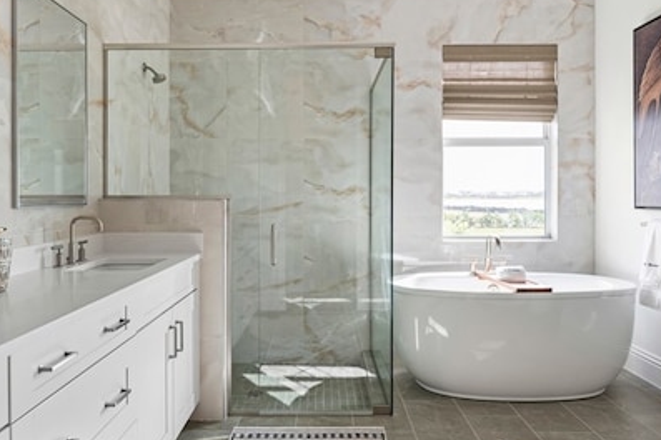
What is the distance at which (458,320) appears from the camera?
338 cm

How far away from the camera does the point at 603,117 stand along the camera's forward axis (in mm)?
4398

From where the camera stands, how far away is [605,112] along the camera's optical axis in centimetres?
437

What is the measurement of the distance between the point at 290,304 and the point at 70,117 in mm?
1493

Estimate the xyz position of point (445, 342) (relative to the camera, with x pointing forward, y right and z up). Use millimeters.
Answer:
(3433, 623, -664)

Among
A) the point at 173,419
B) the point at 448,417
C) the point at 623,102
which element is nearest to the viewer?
the point at 173,419

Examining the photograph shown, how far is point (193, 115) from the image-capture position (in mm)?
3372

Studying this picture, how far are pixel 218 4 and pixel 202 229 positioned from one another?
6.88ft

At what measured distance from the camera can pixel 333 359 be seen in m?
3.52

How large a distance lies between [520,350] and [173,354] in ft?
6.09

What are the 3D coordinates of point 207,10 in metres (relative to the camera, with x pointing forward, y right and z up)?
(4.46, -0.90, 1.52)

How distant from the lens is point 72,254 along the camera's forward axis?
2623mm

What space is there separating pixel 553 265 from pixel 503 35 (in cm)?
170

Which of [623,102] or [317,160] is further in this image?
[623,102]

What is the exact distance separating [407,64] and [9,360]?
3.76 metres

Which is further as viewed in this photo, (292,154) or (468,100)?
(468,100)

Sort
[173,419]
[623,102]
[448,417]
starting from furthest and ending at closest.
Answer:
[623,102] > [448,417] > [173,419]

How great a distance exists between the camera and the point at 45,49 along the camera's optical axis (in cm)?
247

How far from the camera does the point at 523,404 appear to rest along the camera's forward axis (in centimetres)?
343

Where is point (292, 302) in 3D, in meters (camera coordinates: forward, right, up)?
(3.44, -0.21, -0.45)

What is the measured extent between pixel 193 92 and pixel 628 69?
278 centimetres

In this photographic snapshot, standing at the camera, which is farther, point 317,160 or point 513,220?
point 513,220

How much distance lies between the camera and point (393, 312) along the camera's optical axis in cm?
363
